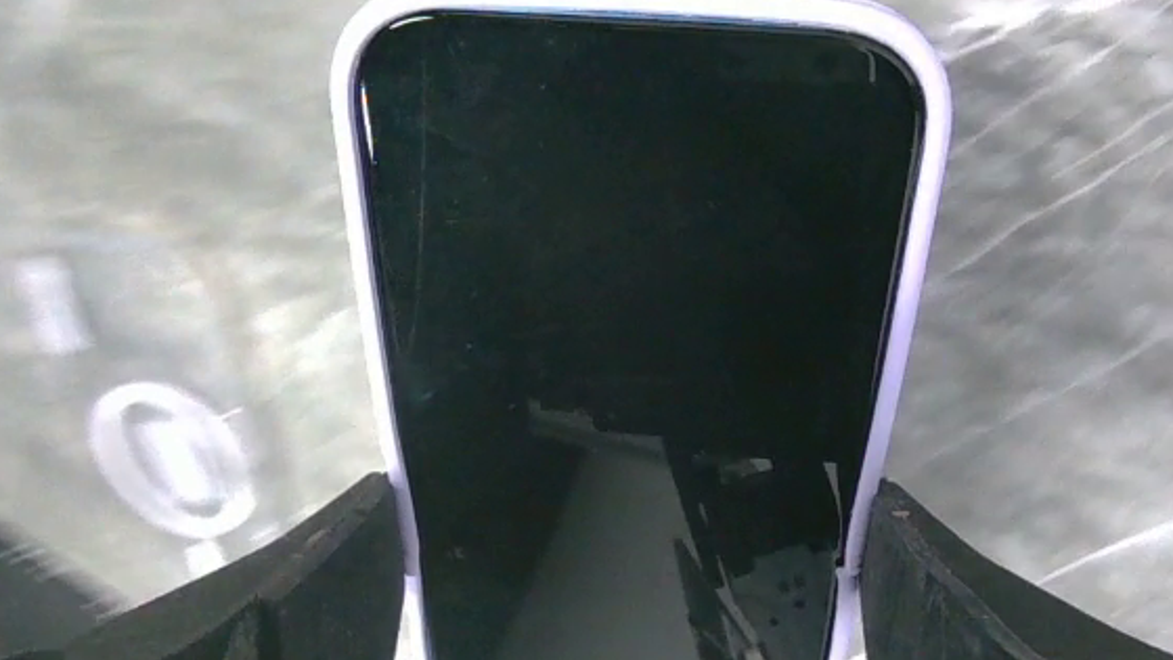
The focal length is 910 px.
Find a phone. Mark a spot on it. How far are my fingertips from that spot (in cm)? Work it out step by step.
Where the fingertips would meet: pixel (638, 497), depth ≈ 14.9 cm
Phone: pixel (642, 156), depth ≈ 11.2 cm
Forward = object depth - fingertip depth = 11.2 - 14.9 = -3.7 cm
Right of the fingertips ≈ 0.2 cm
Down from the fingertips ≈ -4.7 cm
Distance = sqrt(forward^2 + right^2 + down^2) = sqrt((-3.7)^2 + 0.2^2 + (-4.7)^2) = 6.0 cm
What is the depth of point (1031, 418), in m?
0.192
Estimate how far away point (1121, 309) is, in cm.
17.7
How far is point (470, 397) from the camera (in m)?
0.129
